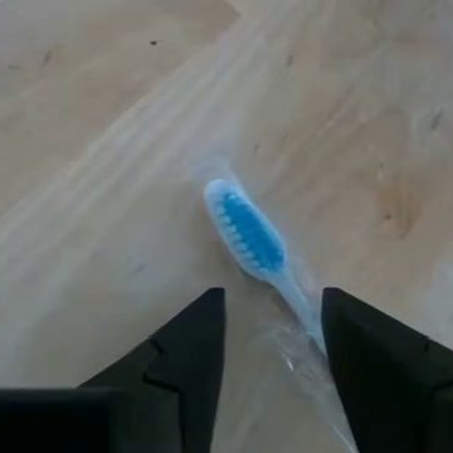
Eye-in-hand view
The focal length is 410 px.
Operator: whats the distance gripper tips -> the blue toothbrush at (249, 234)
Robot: 2 cm
